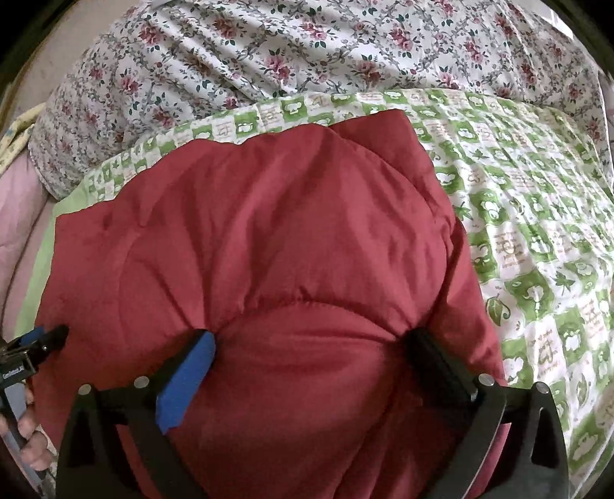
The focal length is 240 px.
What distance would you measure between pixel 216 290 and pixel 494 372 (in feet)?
0.435

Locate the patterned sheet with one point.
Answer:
(538, 238)

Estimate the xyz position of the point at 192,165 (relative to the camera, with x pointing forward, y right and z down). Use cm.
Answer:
(14.0, -7.8, -5.8)

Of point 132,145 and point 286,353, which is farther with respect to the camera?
point 132,145

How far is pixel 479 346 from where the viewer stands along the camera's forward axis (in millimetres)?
77

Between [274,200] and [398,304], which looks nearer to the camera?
[398,304]

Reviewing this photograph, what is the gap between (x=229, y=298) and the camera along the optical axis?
100mm

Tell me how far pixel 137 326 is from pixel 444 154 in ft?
1.046

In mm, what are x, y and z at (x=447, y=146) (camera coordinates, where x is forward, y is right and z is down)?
(233, 169, -128)

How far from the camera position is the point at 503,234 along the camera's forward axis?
15.2 centimetres

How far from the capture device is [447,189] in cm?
19.7

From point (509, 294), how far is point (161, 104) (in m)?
0.542

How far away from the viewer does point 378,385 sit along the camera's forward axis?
3.24 inches

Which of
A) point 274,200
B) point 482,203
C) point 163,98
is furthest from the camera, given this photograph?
point 163,98

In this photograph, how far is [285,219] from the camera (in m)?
0.106

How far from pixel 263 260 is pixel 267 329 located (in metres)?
0.030

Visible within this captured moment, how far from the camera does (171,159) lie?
146 millimetres

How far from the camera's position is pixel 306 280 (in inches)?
3.74
